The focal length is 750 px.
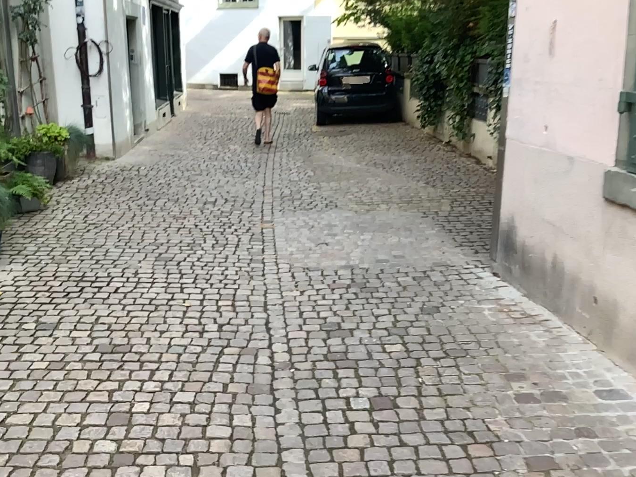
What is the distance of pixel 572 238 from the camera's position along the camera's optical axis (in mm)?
3943

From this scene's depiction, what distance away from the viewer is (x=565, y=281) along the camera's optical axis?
4.04 meters

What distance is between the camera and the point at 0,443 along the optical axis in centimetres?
278

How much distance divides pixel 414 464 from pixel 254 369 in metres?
1.03

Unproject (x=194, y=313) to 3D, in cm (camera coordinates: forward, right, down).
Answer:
(422, -70, 42)

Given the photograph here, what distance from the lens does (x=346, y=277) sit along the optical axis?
16.3ft

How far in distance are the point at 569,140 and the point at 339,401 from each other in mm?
1842

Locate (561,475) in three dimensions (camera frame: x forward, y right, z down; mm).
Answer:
(2662, 846, 824)

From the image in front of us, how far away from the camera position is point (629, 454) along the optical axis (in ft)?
9.18

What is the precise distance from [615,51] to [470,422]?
1819 millimetres

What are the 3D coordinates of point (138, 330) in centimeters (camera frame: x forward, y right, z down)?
(393, -95, 49)

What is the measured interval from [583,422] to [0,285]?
3.45m

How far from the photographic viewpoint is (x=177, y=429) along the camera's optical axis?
293 cm

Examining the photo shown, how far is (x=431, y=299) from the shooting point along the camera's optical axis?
453 cm

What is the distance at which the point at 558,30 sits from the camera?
4.03 m

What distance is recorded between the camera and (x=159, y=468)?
2.66m

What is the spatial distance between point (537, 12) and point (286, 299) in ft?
7.10
